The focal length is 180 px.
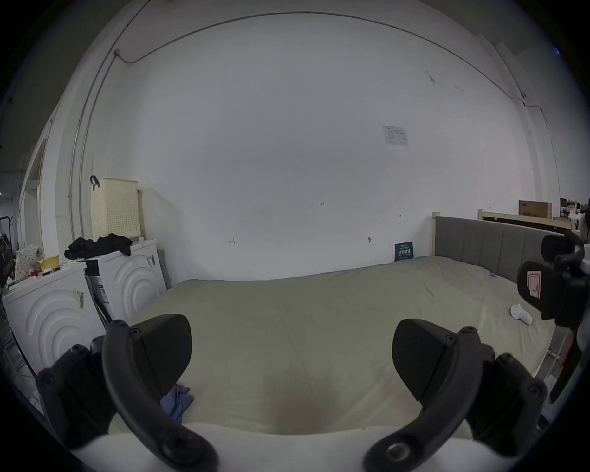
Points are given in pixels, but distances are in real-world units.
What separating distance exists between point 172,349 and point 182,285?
1287 millimetres

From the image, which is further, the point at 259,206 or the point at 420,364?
the point at 259,206

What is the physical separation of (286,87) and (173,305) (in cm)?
164.7

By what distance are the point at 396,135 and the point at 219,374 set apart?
68.45 inches

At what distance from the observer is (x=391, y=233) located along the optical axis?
4.050 feet

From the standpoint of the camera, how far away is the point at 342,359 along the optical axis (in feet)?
1.437

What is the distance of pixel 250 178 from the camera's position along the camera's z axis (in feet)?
3.805

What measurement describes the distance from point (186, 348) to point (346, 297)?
0.831 metres

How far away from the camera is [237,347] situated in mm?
521

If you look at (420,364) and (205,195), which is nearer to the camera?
(420,364)

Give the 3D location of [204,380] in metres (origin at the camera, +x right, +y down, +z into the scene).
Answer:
(-0.257, 0.415, 0.361)

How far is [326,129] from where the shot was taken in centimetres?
112.2

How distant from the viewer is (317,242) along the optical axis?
4.025 ft

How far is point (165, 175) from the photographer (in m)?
1.129

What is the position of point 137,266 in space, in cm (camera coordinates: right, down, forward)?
(-100.4, 19.7, 84.7)

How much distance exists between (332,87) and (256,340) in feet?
5.450

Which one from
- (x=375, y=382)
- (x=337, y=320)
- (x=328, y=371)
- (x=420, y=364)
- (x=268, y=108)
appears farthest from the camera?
(x=268, y=108)

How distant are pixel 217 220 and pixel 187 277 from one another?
1.765ft

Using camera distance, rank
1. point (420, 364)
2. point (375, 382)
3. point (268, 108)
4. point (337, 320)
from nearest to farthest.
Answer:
1. point (420, 364)
2. point (375, 382)
3. point (337, 320)
4. point (268, 108)

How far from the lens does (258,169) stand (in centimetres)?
115.3

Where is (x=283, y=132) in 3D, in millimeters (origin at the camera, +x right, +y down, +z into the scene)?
(-81, -718, 1121)

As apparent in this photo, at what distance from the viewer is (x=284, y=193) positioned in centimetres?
118.0

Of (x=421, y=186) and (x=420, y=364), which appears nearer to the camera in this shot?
(x=420, y=364)
